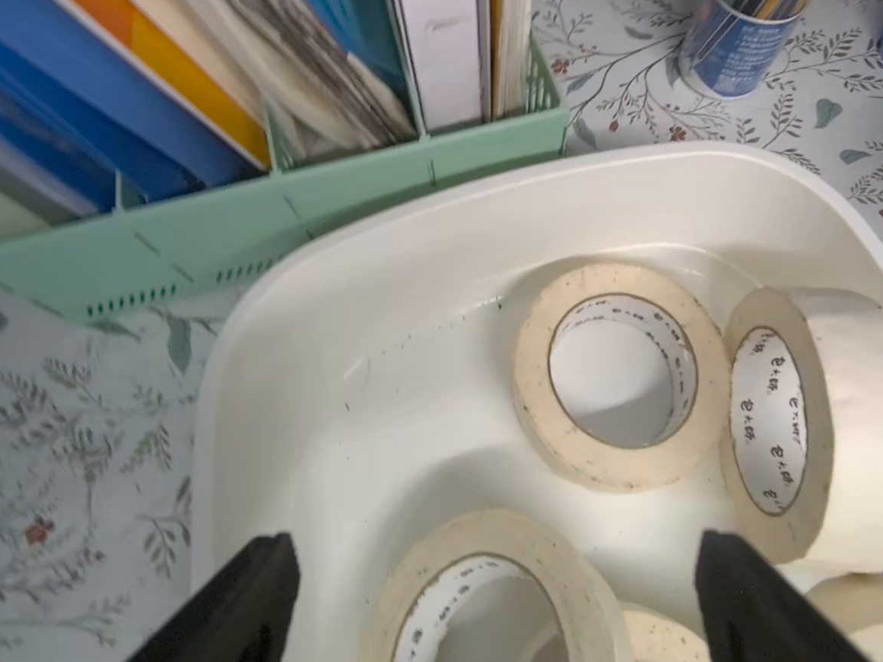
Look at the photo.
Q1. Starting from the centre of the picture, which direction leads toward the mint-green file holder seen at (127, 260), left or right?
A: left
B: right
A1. A: left

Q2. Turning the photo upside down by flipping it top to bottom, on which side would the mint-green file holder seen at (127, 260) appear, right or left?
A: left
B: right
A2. A: left

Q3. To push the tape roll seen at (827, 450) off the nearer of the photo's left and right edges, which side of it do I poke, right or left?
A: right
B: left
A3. B: left

